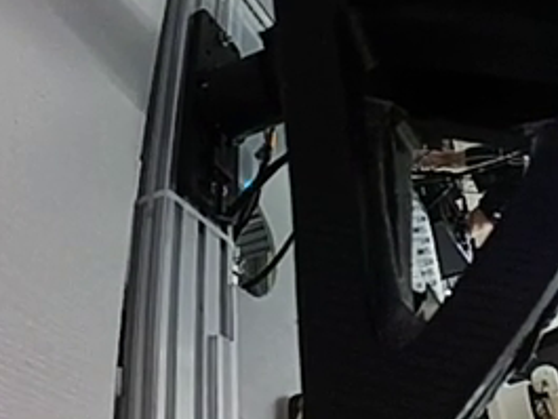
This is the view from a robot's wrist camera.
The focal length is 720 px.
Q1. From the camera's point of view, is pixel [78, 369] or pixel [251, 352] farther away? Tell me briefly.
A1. Pixel [251, 352] is more distant.

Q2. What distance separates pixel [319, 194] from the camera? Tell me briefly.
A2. Somewhere near 9.9 cm.

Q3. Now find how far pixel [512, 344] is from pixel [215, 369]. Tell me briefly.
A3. Around 41.8 cm.

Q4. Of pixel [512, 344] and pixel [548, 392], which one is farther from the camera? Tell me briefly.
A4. Pixel [548, 392].

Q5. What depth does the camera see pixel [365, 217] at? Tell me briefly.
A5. Pixel [365, 217] sits about 9.8 cm away.

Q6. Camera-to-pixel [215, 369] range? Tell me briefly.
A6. The camera is 48.8 cm from pixel [215, 369].

